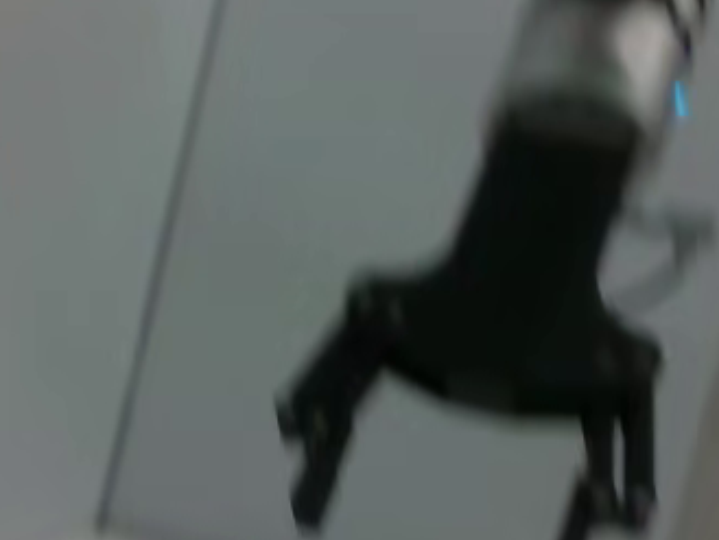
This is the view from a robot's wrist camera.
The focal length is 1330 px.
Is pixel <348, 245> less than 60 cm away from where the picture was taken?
No.
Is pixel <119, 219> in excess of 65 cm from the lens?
Yes.
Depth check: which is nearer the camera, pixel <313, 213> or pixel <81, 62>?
Pixel <81, 62>.
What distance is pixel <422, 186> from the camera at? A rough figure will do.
Approximately 90 cm.
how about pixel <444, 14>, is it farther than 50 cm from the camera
Yes.
